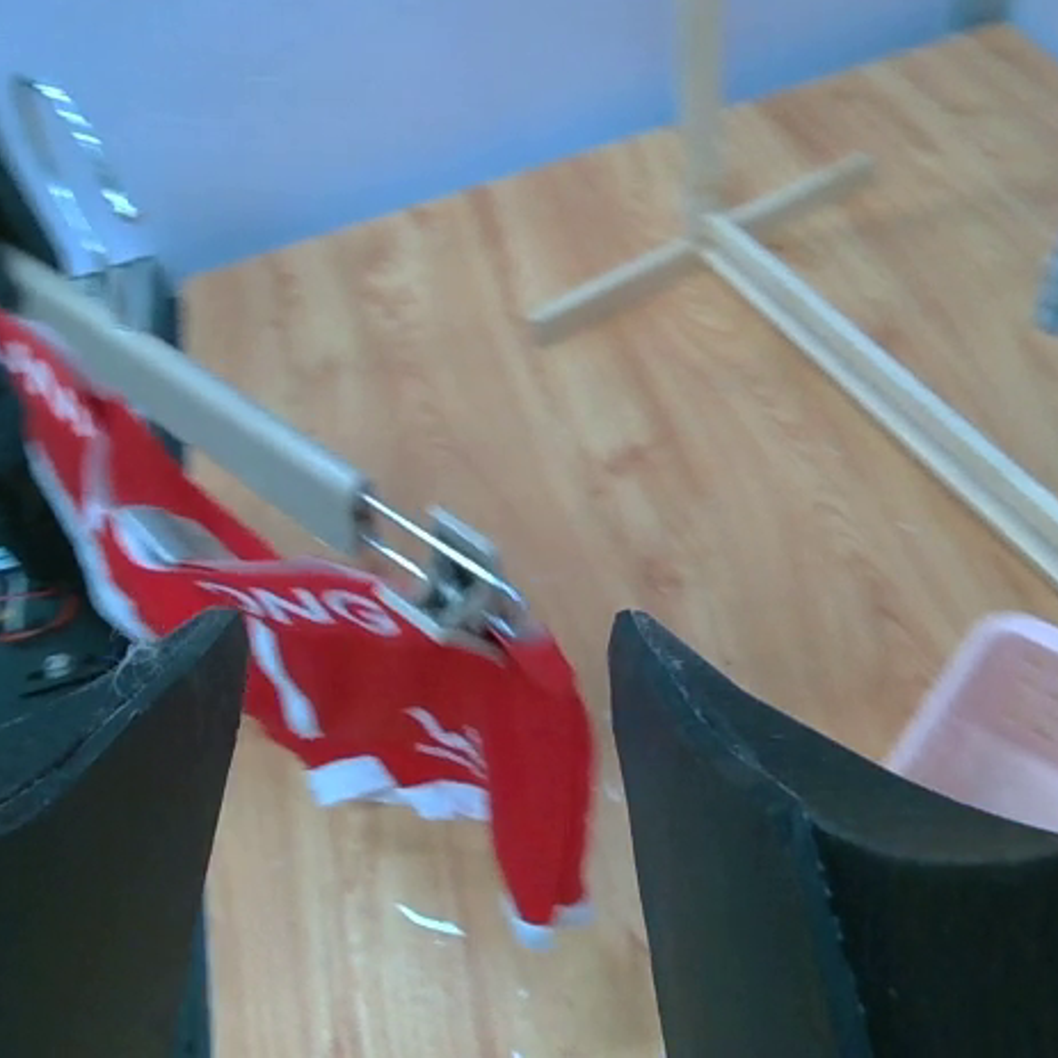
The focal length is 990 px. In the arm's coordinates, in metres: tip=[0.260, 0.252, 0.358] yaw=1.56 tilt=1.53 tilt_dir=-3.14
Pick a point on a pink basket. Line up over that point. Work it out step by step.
Pink basket: at (1022, 743)
Where the gripper would land: (607, 1039)
Gap right in the image: about 0.200 m
Gap up in the image: about 0.112 m
Image right, in the arm's axes = (cos(yaw), sin(yaw)) = (cos(1.56), sin(1.56)) = (0.011, 1.000)
Image up, in the arm's axes = (-sin(yaw), cos(yaw)) = (-1.000, 0.011)
Move = gap right * image right + gap up * image up = 0.200 * (0.011, 1.000) + 0.112 * (-1.000, 0.011) = (-0.110, 0.201) m
New position = tip + move = (0.260, 0.252) + (-0.110, 0.201) = (0.150, 0.453) m
Length of the move = sqrt((-0.110)^2 + 0.201^2) = 0.229 m
Lined up to begin with (within 0.02 m)? 0.229 >= 0.02, so no
